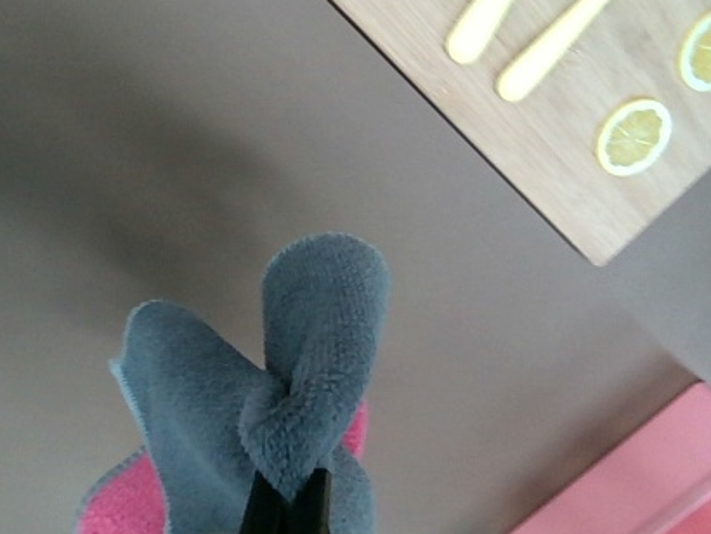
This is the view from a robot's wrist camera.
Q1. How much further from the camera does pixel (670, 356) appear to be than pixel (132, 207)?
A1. Around 270 millimeters, I think.

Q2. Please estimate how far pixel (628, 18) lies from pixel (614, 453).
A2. approx 492 millimeters

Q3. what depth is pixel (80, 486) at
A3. Depth: 537 millimeters.

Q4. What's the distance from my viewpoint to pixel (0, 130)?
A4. The depth is 362 millimeters.

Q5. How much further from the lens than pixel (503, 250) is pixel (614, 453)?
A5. The gap is 219 millimeters.

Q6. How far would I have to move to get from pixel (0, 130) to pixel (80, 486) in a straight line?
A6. Straight line: 309 millimeters.

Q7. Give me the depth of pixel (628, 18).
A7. The depth is 431 millimeters.

